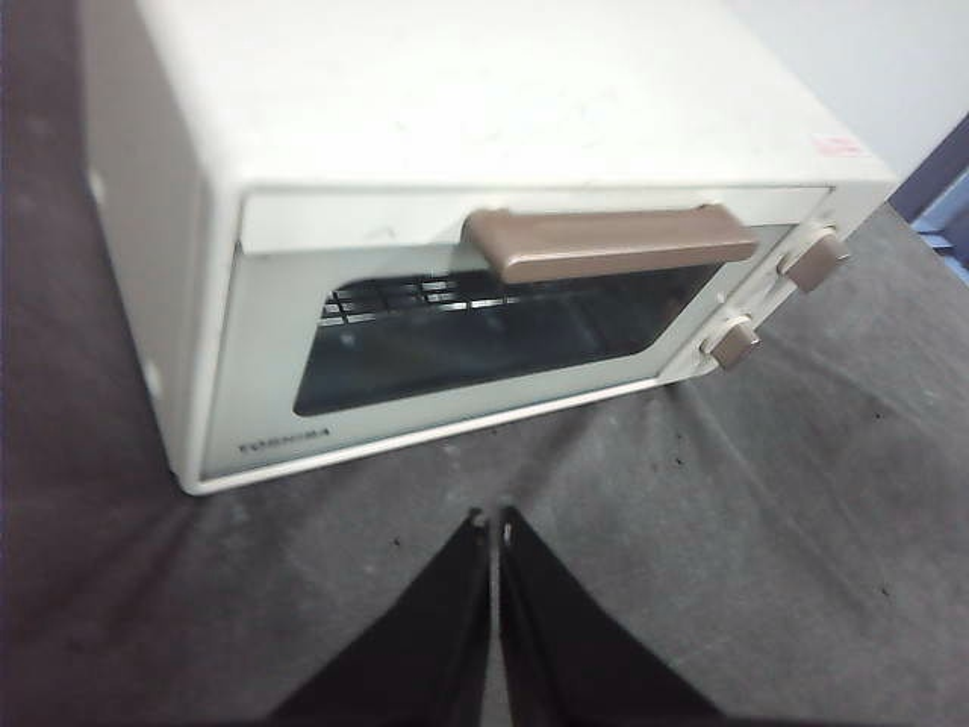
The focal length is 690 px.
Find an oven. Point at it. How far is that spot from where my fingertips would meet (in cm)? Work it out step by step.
Where the fingertips would meet: pixel (495, 503), depth ≈ 13.3 cm
Oven: pixel (500, 229), depth ≈ 22.9 cm
Forward = object depth - fingertip depth = 22.9 - 13.3 = 9.6 cm
Right of the fingertips ≈ 0.2 cm
Down from the fingertips ≈ -7.2 cm
Distance = √(forward² + right² + down²) = √(9.6² + 0.2² + (-7.2)²) = 12.0 cm
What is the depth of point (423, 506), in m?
0.375
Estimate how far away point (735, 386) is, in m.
0.555
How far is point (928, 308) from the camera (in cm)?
79.0
